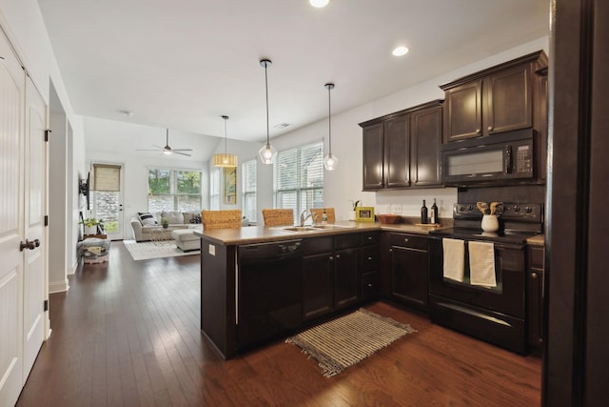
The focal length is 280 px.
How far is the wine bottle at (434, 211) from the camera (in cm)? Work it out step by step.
Edge pixels: (434, 198), (435, 225)
Actual span ~ 33.0 cm
Apparent span = sqrt((435 - 434)**2 + (225 - 198)**2) = 27 px
Depth = focal length * actual span / apparent span = 280 * 33.0 / 27 = 342.2 cm
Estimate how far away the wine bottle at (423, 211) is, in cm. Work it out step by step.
Edge pixels: (424, 199), (424, 224)
Actual span ~ 31.3 cm
Apparent span = 224 - 199 = 25 px
Depth = focal length * actual span / apparent span = 280 * 31.3 / 25 = 350.6 cm
